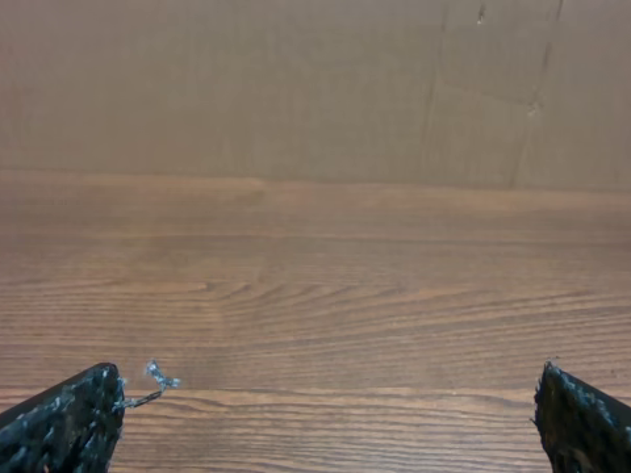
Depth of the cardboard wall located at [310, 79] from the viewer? approximately 56.2 centimetres
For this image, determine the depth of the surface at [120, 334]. approximately 34.2 centimetres
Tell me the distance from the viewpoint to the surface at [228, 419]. approximately 27.8 centimetres
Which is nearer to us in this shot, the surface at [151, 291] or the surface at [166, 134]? the surface at [151, 291]
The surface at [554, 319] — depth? approximately 37.1 centimetres
